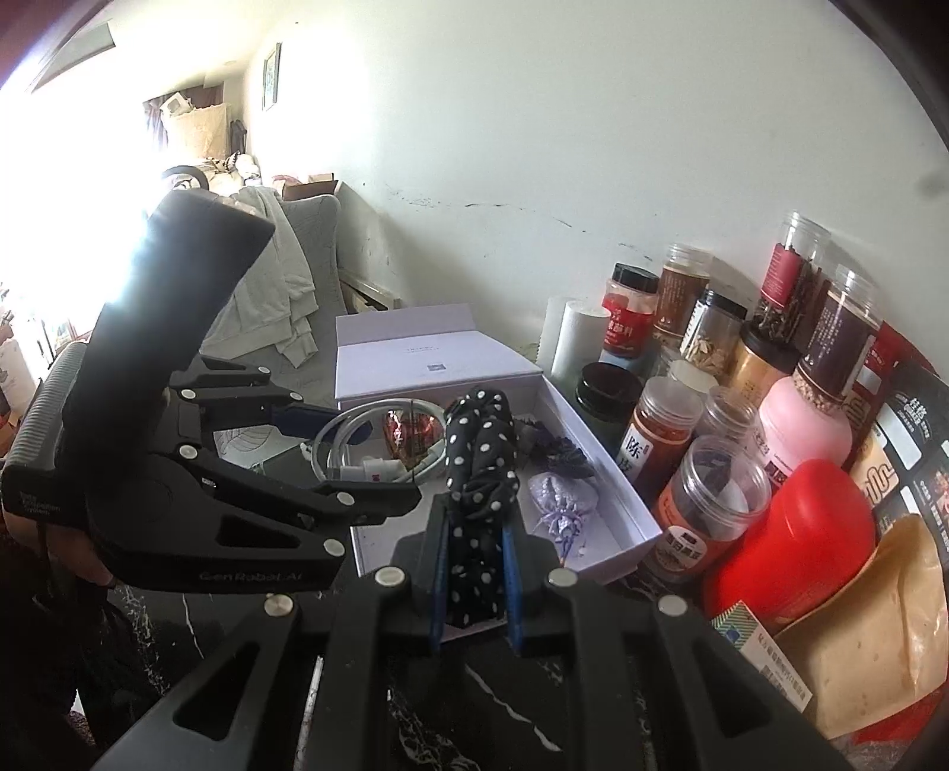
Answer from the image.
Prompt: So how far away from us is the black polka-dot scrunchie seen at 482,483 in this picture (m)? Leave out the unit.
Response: 0.113

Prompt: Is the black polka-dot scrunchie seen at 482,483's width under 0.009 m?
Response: no

